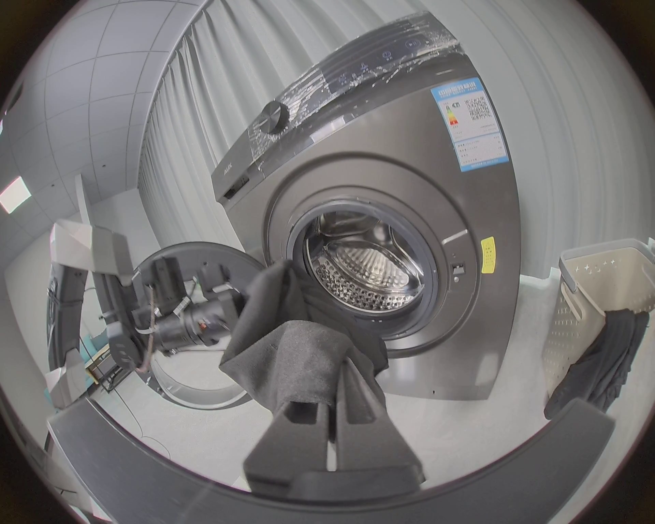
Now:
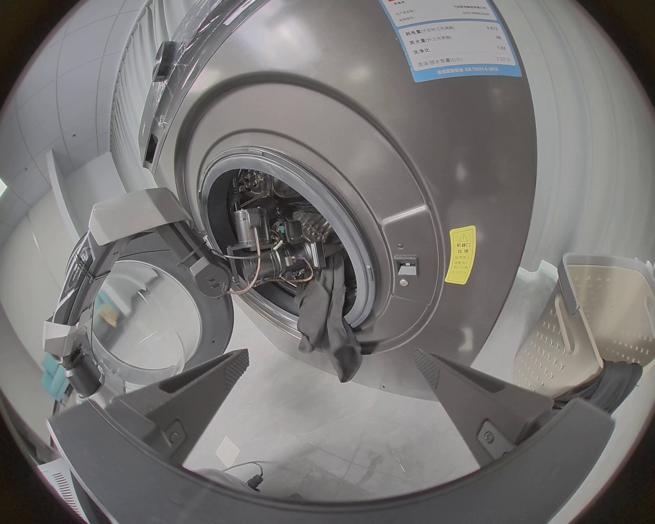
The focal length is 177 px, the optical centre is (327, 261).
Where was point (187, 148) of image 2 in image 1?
[284, 191]
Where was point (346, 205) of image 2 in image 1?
[421, 233]
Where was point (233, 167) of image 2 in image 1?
[337, 209]
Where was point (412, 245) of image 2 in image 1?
[461, 253]
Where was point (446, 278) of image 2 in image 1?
[482, 270]
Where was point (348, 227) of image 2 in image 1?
[422, 246]
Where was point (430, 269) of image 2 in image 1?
[471, 267]
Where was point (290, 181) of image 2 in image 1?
[386, 220]
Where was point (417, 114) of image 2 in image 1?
[461, 185]
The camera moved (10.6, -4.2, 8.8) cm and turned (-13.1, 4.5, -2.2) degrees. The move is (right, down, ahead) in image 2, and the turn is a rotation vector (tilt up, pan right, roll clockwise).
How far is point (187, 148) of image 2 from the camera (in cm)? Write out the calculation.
Same point in image 1: (284, 191)
Lens distortion: too large to triangulate
Depth by eye ≈ 18.8 cm
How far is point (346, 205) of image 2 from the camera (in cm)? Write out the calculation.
Same point in image 1: (421, 233)
Lens distortion: too large to triangulate
Depth by eye ≈ 15.0 cm
